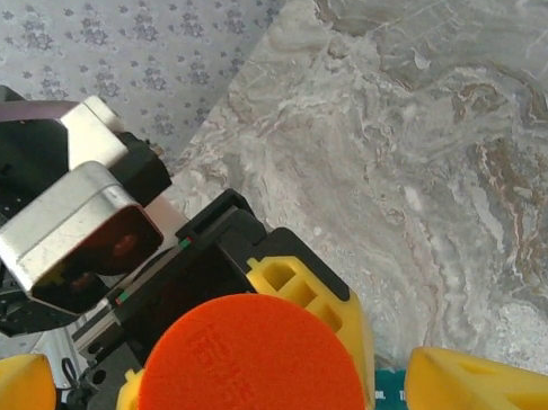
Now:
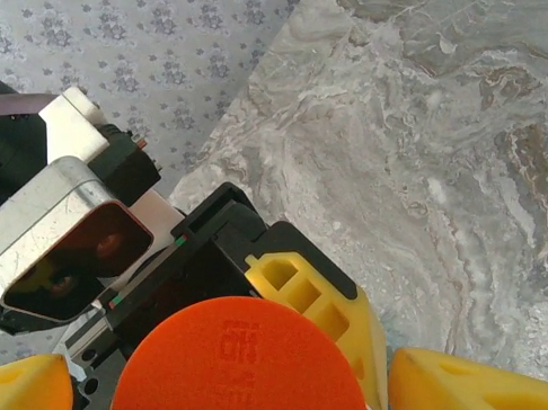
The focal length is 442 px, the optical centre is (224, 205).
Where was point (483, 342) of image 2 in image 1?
[457, 342]
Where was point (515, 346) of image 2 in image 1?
[487, 345]
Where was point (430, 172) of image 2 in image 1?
[406, 181]
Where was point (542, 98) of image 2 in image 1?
[509, 114]
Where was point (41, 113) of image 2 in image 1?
[62, 120]
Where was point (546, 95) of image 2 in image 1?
[512, 111]
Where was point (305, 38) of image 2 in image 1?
[284, 49]
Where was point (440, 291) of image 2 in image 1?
[417, 294]
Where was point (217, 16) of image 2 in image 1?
[198, 24]
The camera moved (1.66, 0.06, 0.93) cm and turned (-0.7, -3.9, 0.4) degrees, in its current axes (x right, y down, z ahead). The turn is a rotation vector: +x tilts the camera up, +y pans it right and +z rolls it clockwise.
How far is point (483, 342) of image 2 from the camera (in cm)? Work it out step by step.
Same point in image 1: (457, 342)
Lens distortion: small
Corrected for the turn = (457, 342) rotated by (0.7, 3.9, -0.4) degrees = (497, 340)
Parallax in x = 497 - 483 = 14 px
Pixels from centre = 497 - 224 = 273 px
Depth = (focal length * move right - pixels from centre * move ahead) / parallax = (442 * 1.66 - 273 * 0.93) / 14 = (733.72 - 253.89) / 14 = 479.83 / 14 = 34.3 cm
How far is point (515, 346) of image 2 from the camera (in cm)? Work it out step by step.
Same point in image 1: (487, 345)
Lens distortion: small
Corrected for the turn = (487, 345) rotated by (0.7, 3.9, -0.4) degrees = (529, 343)
Parallax in x = 529 - 515 = 14 px
Pixels from centre = 529 - 224 = 305 px
Depth = (focal length * move right - pixels from centre * move ahead) / parallax = (442 * 1.66 - 305 * 0.93) / 14 = (733.72 - 283.65) / 14 = 450.07 / 14 = 32.1 cm
